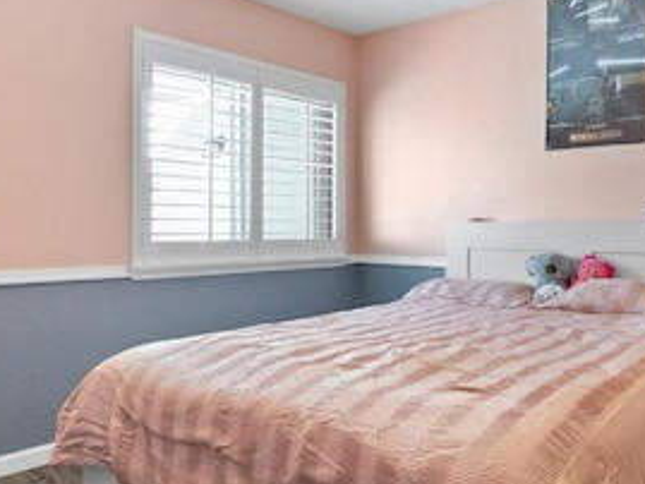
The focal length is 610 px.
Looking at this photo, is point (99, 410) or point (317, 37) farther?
point (317, 37)

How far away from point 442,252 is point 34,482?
8.56 feet

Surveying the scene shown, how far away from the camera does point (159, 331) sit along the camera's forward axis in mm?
3521

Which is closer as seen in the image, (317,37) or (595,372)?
(595,372)

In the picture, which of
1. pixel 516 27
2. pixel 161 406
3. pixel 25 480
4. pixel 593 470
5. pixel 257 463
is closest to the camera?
pixel 593 470

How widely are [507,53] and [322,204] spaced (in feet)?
5.41

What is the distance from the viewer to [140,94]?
3.39 m

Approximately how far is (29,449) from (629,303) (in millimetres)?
2898

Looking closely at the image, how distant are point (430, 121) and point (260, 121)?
1.16 metres

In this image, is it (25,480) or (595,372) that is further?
(25,480)

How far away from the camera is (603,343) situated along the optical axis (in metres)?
2.10

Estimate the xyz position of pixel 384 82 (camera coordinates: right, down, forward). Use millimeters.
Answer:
(491, -1183, 4455)

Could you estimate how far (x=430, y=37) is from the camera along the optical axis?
13.6 feet

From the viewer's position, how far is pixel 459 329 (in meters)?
2.51

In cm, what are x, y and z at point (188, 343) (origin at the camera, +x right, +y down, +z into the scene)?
(-45, 35, 220)

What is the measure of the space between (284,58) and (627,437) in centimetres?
339

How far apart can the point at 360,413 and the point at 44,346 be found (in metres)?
2.20

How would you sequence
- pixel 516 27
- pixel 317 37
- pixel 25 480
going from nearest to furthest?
pixel 25 480 < pixel 516 27 < pixel 317 37

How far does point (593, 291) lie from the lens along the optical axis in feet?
9.31

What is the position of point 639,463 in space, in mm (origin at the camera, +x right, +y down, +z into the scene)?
(727, 503, 1326)

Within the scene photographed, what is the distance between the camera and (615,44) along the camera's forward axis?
3.19 metres

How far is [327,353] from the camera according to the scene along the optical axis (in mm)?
2018

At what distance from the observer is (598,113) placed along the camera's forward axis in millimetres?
3277
